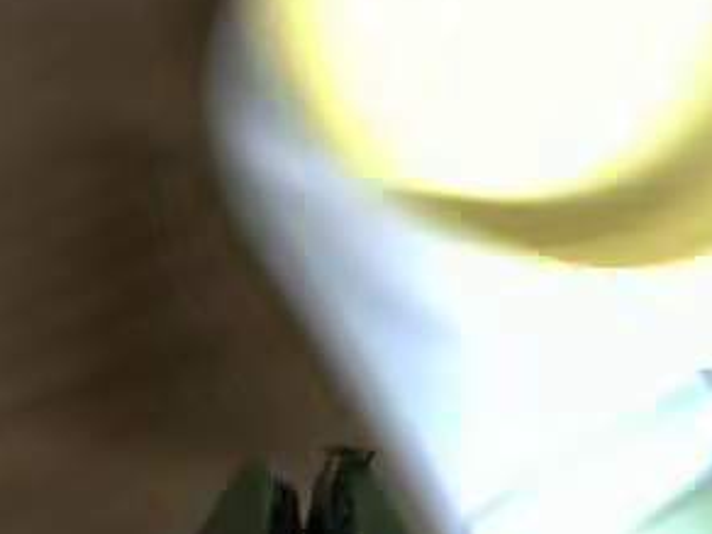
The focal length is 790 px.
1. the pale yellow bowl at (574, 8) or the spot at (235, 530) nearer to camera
The spot at (235, 530)
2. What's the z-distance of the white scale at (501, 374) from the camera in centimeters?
18.6 cm
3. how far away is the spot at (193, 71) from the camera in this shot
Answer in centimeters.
23.1 cm
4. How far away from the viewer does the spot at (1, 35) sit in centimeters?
23.6 cm
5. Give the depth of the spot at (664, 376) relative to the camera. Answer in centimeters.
18.7 cm
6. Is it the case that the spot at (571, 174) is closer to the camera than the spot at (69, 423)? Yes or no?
Yes
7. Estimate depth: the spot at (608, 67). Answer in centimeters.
18.2 cm
